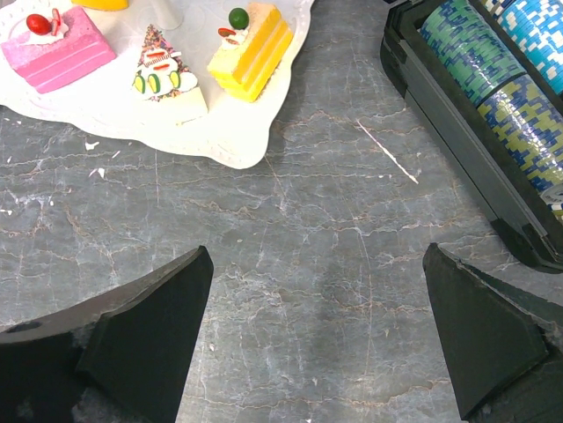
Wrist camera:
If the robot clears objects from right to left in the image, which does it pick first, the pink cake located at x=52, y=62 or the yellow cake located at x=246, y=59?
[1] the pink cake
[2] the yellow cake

[2]

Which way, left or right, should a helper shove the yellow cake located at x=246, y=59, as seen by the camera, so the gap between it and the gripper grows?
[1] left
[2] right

[1]

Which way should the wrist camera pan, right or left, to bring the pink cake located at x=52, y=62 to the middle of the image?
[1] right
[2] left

[2]

